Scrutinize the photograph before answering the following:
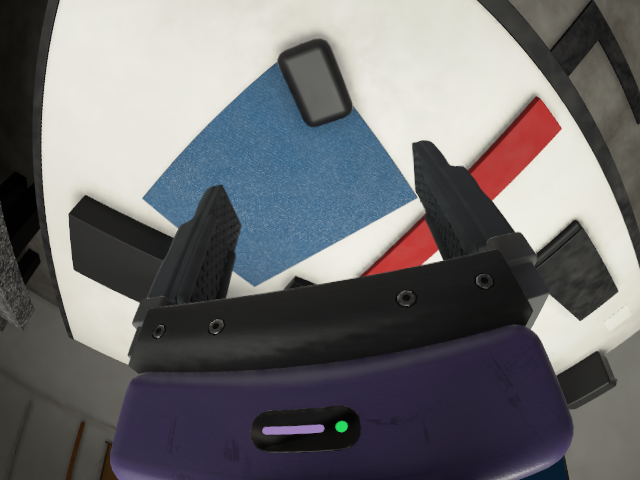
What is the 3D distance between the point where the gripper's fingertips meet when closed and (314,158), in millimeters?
275

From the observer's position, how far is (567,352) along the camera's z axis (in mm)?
894

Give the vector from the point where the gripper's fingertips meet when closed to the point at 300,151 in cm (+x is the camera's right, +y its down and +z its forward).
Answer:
(-2.7, -9.3, 25.4)

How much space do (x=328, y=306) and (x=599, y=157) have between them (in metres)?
0.596

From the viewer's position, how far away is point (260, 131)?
386 millimetres

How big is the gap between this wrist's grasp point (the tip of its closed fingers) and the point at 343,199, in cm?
31.0

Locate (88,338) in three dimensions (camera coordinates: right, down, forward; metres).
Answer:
(-0.872, 0.371, 0.881)

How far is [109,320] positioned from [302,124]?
83.0 centimetres

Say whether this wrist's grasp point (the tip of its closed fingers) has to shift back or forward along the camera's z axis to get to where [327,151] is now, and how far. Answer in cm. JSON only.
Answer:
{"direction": "forward", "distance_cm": 25.4}

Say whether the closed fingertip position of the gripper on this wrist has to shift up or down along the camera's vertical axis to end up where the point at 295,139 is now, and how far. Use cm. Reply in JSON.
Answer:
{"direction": "up", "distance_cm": 10.7}

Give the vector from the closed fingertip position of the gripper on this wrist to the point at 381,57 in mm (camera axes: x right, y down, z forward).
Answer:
(74, -192, 167)

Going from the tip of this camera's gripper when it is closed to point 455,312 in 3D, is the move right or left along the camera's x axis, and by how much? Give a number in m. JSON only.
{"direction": "right", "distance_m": 0.027}

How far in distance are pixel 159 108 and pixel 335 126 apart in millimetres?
248

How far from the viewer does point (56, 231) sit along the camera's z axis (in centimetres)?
52.0

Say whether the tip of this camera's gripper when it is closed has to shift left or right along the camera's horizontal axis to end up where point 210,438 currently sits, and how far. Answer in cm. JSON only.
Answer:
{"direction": "left", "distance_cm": 2.0}

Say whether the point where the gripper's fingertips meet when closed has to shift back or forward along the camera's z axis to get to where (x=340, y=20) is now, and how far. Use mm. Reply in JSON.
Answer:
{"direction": "forward", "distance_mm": 138}

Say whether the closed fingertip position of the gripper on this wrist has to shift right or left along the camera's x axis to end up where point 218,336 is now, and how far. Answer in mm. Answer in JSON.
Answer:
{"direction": "left", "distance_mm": 23}

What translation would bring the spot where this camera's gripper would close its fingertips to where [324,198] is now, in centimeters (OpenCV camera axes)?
(0.7, -3.5, 30.6)

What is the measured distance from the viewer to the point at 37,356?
71.78 inches

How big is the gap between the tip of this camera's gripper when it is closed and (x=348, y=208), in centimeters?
32.1
